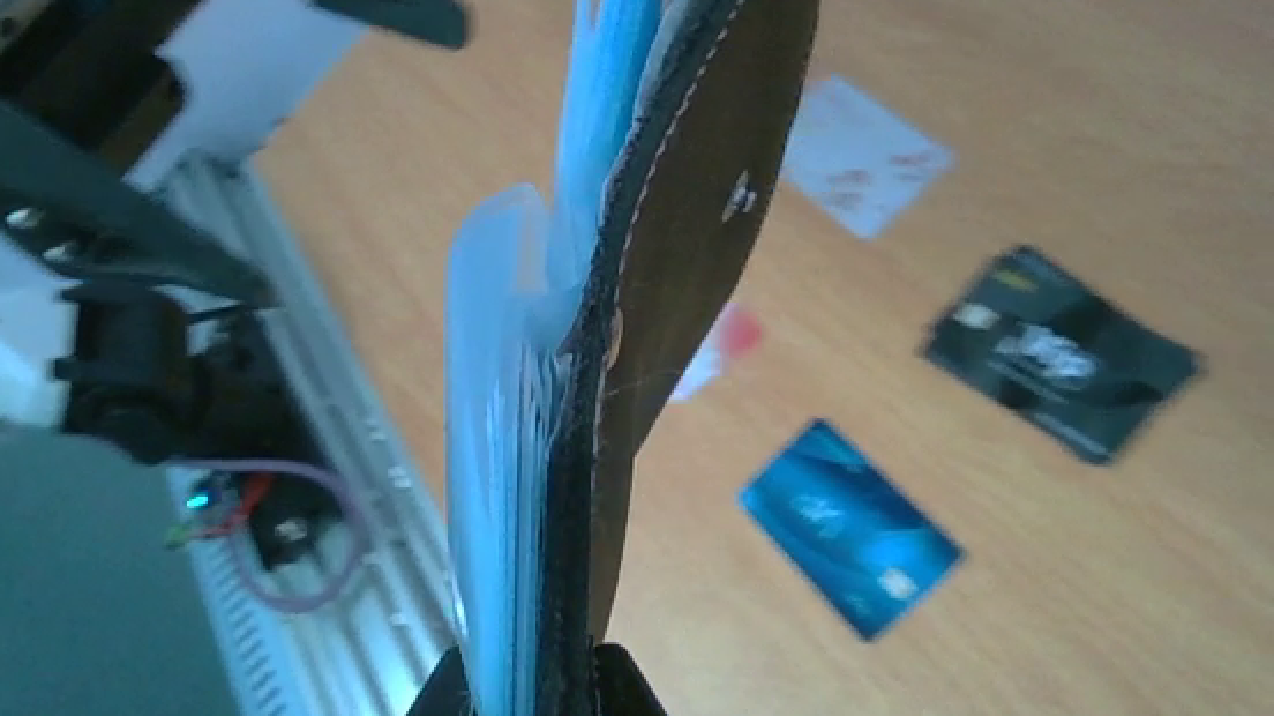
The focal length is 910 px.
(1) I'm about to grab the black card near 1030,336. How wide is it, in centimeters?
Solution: About 5.5 cm.
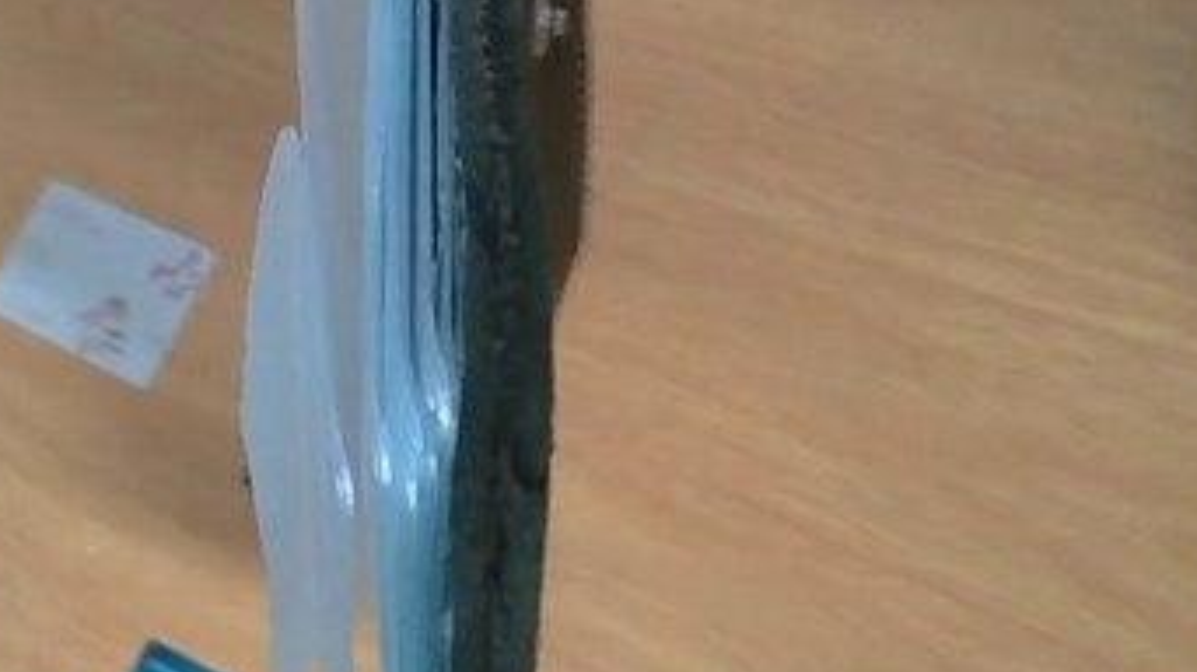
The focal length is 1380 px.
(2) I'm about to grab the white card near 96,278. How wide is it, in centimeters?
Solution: About 5.4 cm.
